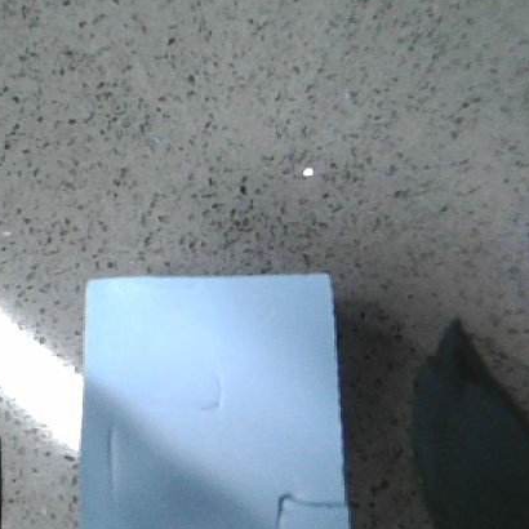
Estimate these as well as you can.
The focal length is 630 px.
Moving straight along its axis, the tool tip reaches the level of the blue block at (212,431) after 28 mm.
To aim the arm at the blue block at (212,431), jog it 3 mm to the right and 23 mm down.
